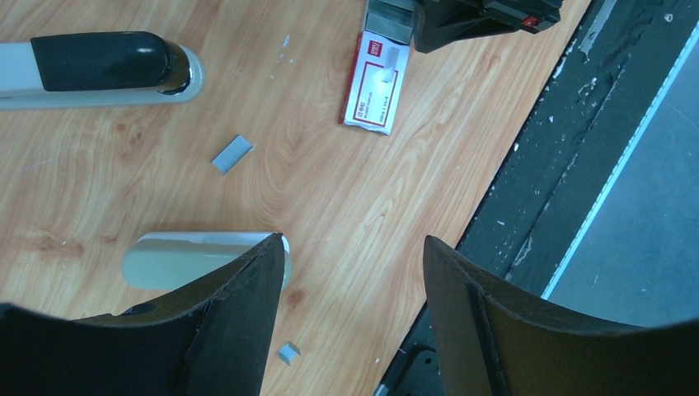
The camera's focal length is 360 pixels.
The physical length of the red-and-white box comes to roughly 6.6 cm.
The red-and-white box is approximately 3.8 cm in width.
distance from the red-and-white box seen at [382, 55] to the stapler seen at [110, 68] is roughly 17.0 cm
